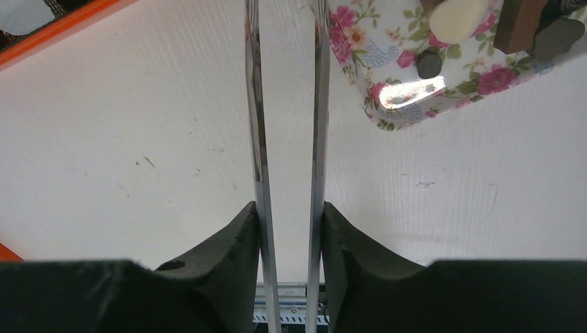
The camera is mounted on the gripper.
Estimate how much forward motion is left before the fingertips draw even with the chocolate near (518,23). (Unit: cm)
Approximately 10.4 cm

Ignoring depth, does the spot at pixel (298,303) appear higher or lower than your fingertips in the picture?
Lower

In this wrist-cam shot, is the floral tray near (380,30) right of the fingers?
Yes

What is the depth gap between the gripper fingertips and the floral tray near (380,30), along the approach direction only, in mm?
Approximately 132 mm

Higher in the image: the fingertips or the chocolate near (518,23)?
The chocolate near (518,23)

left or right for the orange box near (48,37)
Left

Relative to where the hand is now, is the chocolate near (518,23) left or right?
Right

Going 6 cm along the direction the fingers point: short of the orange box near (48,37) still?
Yes

